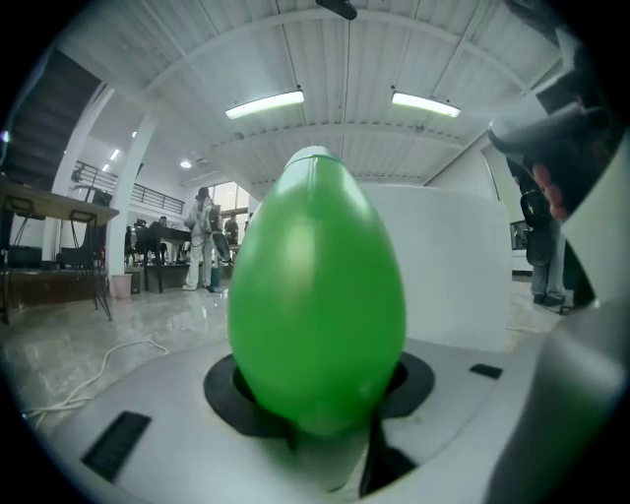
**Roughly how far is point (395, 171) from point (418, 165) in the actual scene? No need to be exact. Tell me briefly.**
Best guess: 0.7 m.

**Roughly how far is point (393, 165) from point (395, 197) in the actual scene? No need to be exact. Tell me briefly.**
Best guess: 4.4 m.

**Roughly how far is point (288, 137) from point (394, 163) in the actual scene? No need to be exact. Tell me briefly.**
Best guess: 2.9 m.

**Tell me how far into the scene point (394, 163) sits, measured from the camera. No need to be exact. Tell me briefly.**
Close to 3.5 m.

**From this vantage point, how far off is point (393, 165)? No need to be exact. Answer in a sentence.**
It's roughly 3.6 m from the lens.

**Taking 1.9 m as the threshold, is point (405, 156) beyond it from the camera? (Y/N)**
Y

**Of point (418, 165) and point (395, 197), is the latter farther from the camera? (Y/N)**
N

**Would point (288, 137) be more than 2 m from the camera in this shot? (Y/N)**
Y

